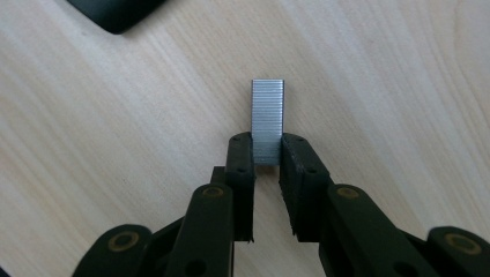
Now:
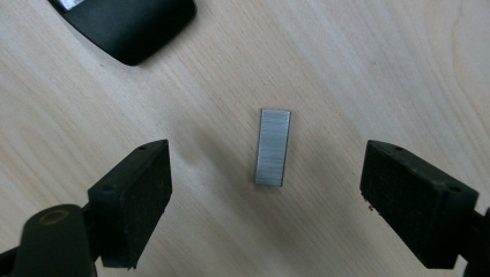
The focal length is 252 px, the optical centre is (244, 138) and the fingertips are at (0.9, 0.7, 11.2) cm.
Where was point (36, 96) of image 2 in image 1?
[12, 64]
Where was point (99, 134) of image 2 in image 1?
[81, 108]
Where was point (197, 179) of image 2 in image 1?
[181, 158]
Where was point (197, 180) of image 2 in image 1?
[181, 159]
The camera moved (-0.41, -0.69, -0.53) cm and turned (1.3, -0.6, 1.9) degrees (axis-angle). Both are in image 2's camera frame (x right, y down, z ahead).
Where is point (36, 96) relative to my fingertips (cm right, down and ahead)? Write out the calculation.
Match in image 1: (12, 64)
Lens distortion: small
Without the rotation = (12, 64) rotated by (-1.3, 0.6, -1.9) degrees = (16, 78)
Parallax in x = 16 - 36 = -20 px
Pixels from centre = 16 - 244 = -228 px
Depth = (focal length * move right - pixels from centre * move ahead) / parallax = (252 * (-0.41) - (-228) * (-0.53)) / (-20) = (-103.32 - 120.84) / (-20) = -224.16 / (-20) = 11.2 cm
Right of the camera ~ -9.4 cm
Down from the camera ~ -1.9 cm
Offset = (right, down, depth) - fingertips = (-9.4, -1.9, 11.2) - (0.9, 0.7, 11.2) = (-10.3, -2.6, 0.0) cm
Would closing now pinch that exact spot? no
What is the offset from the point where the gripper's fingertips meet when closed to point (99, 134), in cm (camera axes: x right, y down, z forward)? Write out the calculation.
Match in image 1: (81, 108)
Lens distortion: small
Without the rotation = (81, 108) rotated by (-1.3, 0.6, -1.9) degrees = (84, 119)
Parallax in x = 84 - 99 = -15 px
Pixels from centre = 84 - 244 = -160 px
Depth = (focal length * move right - pixels from centre * move ahead) / parallax = (252 * (-0.41) - (-160) * (-0.53)) / (-15) = (-103.32 - 84.8) / (-15) = -188.12 / (-15) = 12.5 cm
Right of the camera = (x - centre x) * depth / focal length = (99 - 244) * 12.5 / 252 = -7.2 cm
Down from the camera = (y - centre y) * depth / focal length = (134 - 138) * 12.5 / 252 = -0.2 cm
Offset = (right, down, depth) - fingertips = (-7.2, -0.2, 12.5) - (0.9, 0.7, 11.2) = (-8.1, -0.9, 1.3) cm
Would closing now pinch that exact spot? no
